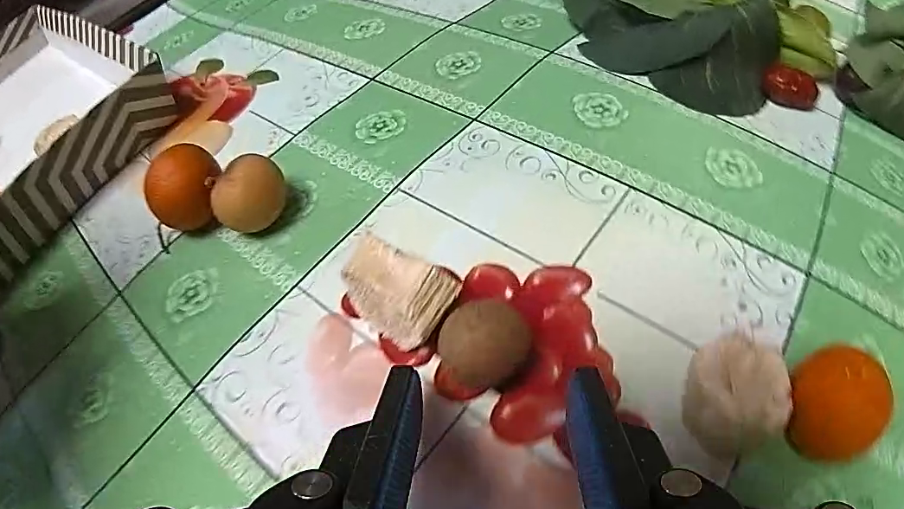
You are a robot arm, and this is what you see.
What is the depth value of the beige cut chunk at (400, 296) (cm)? 13.0 centimeters.
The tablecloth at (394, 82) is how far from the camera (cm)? 22.8 centimeters.
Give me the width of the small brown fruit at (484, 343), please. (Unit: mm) 22 millimeters.
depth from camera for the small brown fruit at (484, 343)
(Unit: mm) 125 millimeters.
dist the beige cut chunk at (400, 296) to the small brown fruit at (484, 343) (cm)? 2.4 centimeters.
